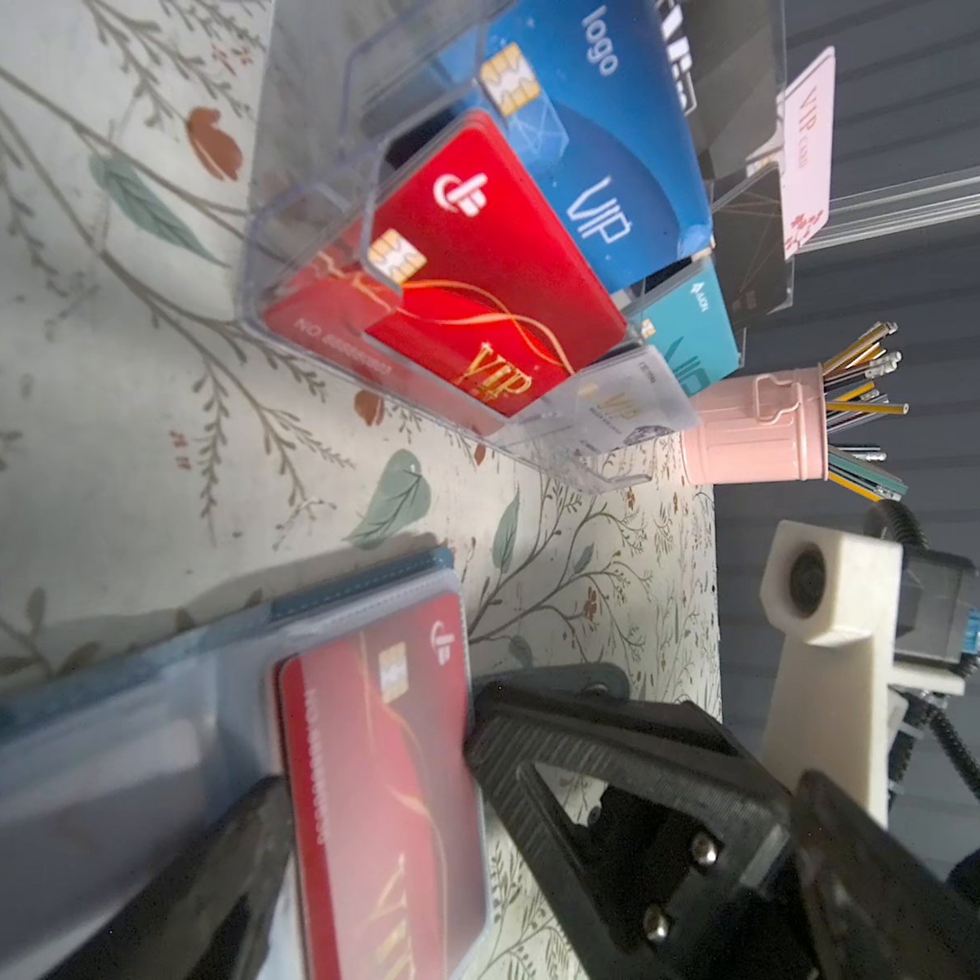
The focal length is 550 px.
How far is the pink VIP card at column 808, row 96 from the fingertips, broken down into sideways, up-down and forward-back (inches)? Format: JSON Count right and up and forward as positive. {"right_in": 3.6, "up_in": 4.5, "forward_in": 5.9}
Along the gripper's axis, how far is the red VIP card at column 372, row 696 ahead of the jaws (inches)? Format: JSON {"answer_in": 1.0}
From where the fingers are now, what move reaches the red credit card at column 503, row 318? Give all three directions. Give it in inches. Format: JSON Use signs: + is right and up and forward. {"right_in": -0.3, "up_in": 2.4, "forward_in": 3.1}
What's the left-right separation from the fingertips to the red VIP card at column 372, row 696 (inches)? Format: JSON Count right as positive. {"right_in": -1.4}
